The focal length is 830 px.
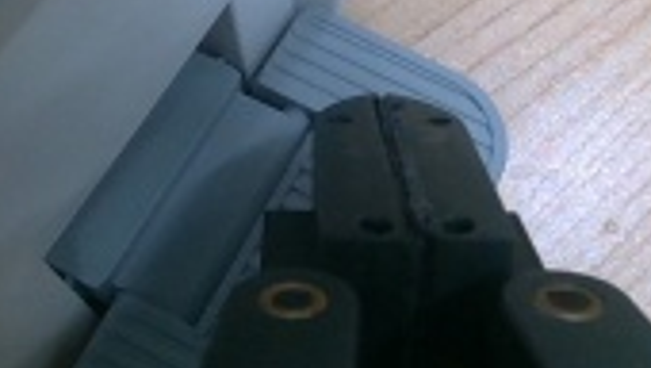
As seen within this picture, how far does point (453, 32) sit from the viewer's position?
14.0 cm

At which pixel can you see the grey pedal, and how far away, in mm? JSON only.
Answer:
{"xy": [384, 70], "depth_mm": 111}

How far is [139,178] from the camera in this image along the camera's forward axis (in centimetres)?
9.6

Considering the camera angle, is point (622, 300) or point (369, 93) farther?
point (369, 93)

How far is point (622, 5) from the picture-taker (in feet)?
0.46

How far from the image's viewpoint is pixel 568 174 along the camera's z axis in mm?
128

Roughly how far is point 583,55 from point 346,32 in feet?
0.14

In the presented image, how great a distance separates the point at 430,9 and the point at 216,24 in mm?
47

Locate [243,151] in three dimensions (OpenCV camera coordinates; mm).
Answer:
(-10, -4, 99)

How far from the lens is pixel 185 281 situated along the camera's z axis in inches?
3.63

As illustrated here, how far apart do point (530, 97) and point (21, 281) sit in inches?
3.32

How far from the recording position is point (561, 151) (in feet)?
0.43

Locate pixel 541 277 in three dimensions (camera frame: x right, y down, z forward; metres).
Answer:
(0.019, 0.008, 0.075)

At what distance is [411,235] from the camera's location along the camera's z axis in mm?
77

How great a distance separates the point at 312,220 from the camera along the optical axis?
85 mm
